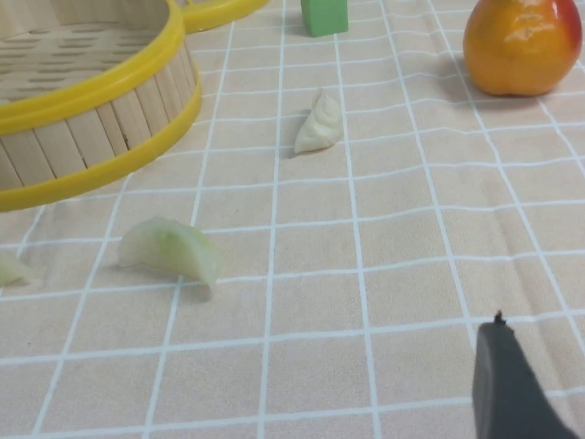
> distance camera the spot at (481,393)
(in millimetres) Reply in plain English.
About 83 mm from the camera.
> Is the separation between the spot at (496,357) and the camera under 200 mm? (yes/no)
Yes.
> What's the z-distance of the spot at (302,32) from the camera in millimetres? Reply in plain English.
About 521 mm from the camera.
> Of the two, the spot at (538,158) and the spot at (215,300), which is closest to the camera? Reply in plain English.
The spot at (215,300) is nearer the lens.
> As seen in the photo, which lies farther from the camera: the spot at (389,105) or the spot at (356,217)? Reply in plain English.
My answer is the spot at (389,105).
